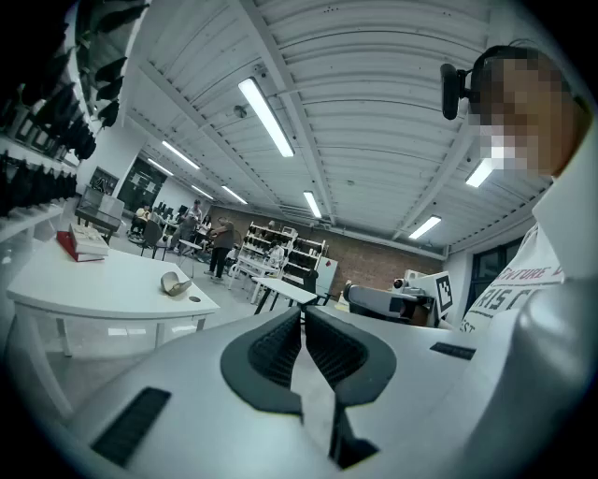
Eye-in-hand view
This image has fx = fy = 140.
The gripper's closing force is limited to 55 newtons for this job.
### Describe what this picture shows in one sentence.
A wide-angle view from a gripper shows a workshop-like room with white tables, shelves, bright ceiling lights, several people in the background and a person wearing a headset close by on the right.

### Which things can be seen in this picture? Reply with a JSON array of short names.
["gripper", "tables", "ceiling lights", "people", "shelves", "brick wall", "books", "chair"]

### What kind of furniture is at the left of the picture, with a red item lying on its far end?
A white table

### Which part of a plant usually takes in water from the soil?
The roots usually take in water from the soil.

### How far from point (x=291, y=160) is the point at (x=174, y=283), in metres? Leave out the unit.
2.73

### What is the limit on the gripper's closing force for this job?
The closing force is limited to 55 newtons.

